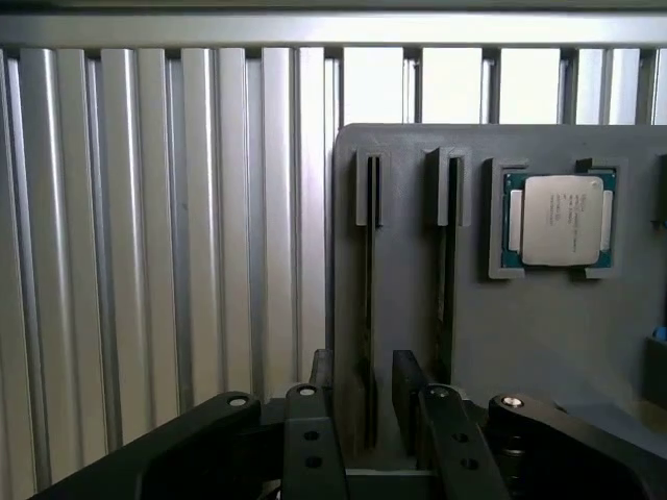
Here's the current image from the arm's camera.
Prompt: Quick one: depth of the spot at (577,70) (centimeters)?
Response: 20.9 centimeters.

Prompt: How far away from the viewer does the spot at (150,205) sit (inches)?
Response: 8.4 inches.

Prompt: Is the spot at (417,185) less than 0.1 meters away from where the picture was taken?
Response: No.

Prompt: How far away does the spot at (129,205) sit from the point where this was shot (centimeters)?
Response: 21.3 centimeters.

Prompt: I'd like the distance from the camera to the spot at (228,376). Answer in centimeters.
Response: 22.1 centimeters.

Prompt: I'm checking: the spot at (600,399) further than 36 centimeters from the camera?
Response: No.

